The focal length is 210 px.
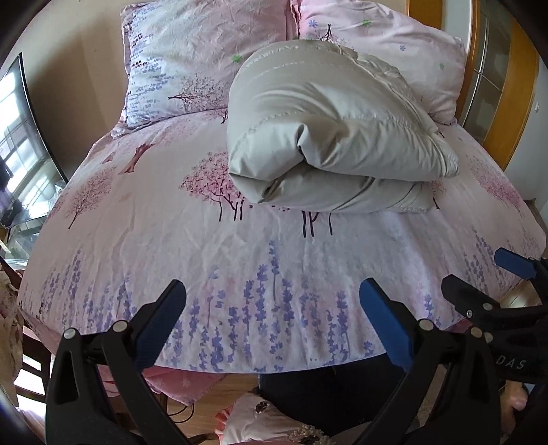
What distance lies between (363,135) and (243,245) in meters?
0.144

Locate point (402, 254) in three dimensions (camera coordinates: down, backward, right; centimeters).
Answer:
(3.2, -18.8, 13.3)

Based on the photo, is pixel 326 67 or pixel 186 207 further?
pixel 186 207

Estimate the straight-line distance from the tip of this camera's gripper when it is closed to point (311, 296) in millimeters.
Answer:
56

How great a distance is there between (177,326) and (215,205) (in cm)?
13.8

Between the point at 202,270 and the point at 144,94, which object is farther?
the point at 144,94

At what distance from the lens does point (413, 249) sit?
189 mm

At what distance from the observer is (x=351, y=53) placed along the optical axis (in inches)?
8.88

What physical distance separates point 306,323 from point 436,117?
67.4 cm

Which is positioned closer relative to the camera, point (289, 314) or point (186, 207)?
point (289, 314)

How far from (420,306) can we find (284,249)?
0.146 metres

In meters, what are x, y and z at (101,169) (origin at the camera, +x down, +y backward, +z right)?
(-0.110, -0.308, -0.345)

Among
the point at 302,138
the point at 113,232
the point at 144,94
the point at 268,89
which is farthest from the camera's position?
the point at 144,94

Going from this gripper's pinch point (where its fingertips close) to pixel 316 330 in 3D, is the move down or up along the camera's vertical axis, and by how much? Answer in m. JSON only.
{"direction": "down", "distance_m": 0.049}

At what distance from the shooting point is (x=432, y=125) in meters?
0.179

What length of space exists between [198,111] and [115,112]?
378 mm

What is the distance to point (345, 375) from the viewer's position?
277 millimetres

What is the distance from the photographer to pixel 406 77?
13.69 inches

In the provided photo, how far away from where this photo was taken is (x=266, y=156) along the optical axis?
0.451 feet

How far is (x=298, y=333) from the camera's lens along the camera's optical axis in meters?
0.149

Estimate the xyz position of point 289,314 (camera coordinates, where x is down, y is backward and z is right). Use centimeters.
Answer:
(7.3, -15.8, 1.3)

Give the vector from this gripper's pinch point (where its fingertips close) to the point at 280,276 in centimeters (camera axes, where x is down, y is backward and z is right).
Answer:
(1.1, -5.0, 0.6)

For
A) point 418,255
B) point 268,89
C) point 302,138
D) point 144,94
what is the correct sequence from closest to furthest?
point 302,138 < point 268,89 < point 418,255 < point 144,94

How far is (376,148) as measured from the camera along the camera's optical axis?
136 millimetres

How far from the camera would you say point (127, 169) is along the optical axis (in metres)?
0.294

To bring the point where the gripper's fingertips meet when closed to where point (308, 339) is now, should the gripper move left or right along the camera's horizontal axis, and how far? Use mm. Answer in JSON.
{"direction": "right", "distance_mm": 27}

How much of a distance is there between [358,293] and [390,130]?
0.139 metres
